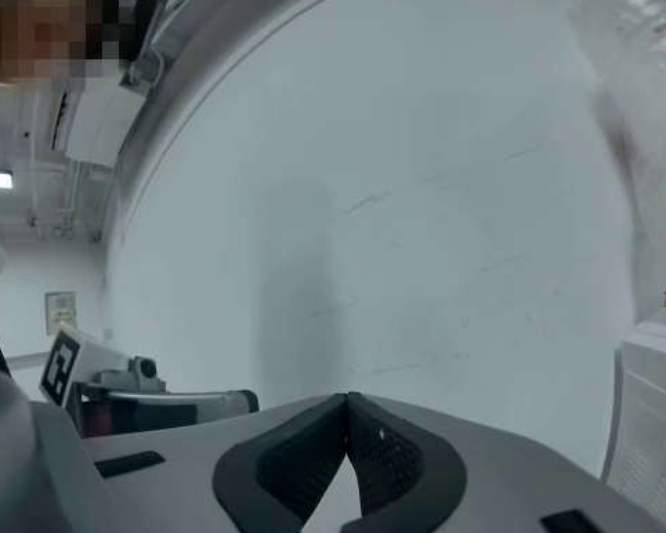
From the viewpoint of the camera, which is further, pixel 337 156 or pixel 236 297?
pixel 236 297

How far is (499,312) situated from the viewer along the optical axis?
0.825 ft

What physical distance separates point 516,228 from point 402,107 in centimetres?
29.7

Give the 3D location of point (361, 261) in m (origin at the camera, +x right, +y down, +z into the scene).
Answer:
(0.049, -0.009, 0.359)

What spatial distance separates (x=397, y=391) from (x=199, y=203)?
0.76m

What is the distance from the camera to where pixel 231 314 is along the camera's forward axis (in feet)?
1.67

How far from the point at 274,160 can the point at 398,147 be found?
292mm

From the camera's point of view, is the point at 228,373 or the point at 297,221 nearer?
the point at 297,221

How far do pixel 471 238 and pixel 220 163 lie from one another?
0.70m

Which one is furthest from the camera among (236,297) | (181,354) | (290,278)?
(181,354)

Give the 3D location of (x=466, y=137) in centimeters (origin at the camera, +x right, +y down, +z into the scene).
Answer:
(21.7, -22.2, 28.9)

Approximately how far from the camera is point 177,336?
658 mm

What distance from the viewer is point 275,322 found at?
0.44m

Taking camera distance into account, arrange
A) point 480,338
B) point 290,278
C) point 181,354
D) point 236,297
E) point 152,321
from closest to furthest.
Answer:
1. point 480,338
2. point 290,278
3. point 236,297
4. point 181,354
5. point 152,321

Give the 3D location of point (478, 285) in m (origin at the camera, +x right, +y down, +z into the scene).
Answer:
(0.216, 0.023, 0.270)

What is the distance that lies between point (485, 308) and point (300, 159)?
0.46m

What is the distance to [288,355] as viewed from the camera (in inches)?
16.44

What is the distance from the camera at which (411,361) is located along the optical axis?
30.4 cm

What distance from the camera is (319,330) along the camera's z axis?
1.267 ft

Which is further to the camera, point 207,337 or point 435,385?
point 207,337

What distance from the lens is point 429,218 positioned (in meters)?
0.31

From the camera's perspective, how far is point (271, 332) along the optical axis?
1.450 ft

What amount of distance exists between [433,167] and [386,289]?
0.22m
